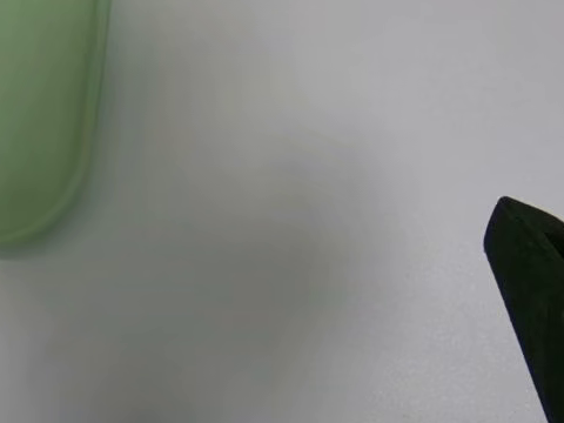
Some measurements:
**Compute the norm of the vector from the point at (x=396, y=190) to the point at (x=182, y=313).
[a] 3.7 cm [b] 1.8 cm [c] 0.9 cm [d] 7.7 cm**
d

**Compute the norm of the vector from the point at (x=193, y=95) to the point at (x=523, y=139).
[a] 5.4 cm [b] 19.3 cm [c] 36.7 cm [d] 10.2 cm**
d

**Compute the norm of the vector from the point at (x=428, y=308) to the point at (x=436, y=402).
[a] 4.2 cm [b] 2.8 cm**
b

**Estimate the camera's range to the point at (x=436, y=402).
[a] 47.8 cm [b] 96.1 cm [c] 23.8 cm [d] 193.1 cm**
c

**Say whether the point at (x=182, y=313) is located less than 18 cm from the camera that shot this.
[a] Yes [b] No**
b

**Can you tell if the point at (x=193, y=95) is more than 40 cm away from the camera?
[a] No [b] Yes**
a

